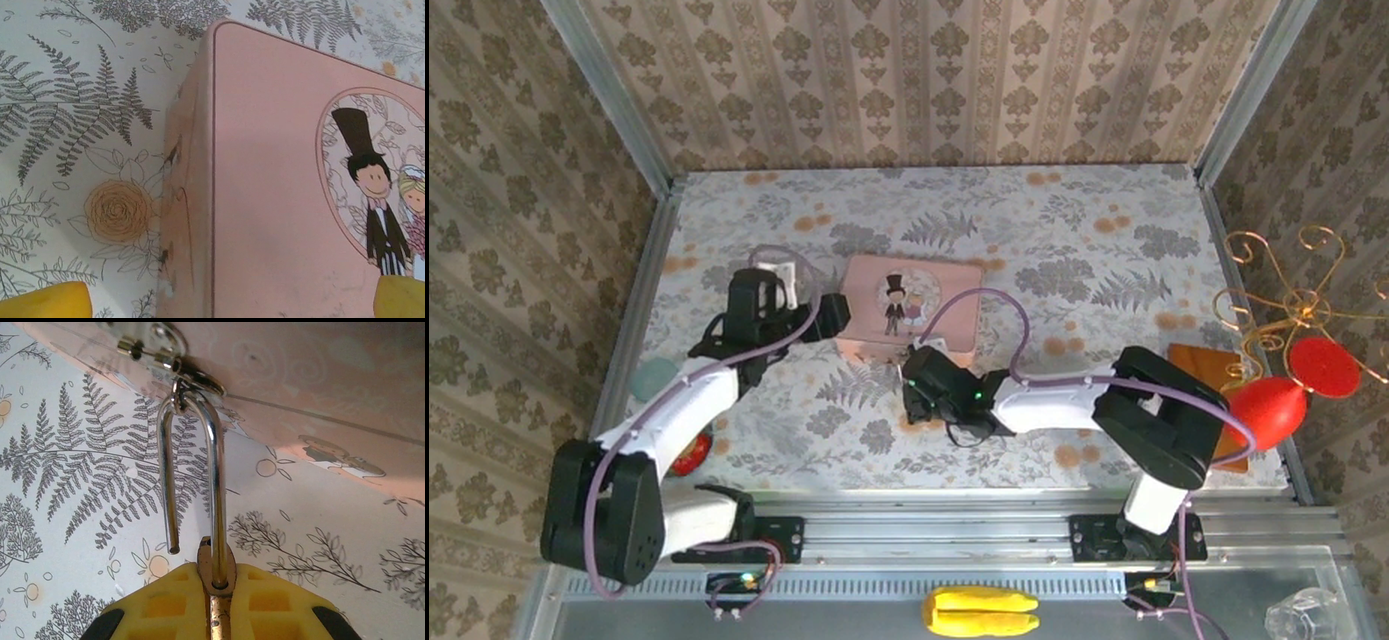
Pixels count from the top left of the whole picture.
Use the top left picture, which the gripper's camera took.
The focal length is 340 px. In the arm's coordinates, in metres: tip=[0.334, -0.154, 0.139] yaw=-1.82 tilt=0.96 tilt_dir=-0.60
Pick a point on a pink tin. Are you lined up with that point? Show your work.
Pink tin: at (285, 180)
Where the gripper would land, going straight down: (138, 311)
Offset right in the picture: about 0.045 m
Offset up in the picture: about 0.056 m
Picture right, in the arm's axes = (cos(yaw), sin(yaw)) = (cos(-1.82), sin(-1.82)) = (-0.247, -0.969)
Picture up, in the arm's axes = (-sin(yaw), cos(yaw)) = (0.969, -0.247)
Move = offset right * picture right + offset up * picture up = 0.045 * (-0.247, -0.969) + 0.056 * (0.969, -0.247) = (0.043, -0.057) m
Target = tip + move = (0.334, -0.154) + (0.043, -0.057) = (0.377, -0.211) m
Length of the move = sqrt(0.043^2 + (-0.057)^2) = 0.071 m
Lined up (within 0.02 m)? 0.071 >= 0.02, so no
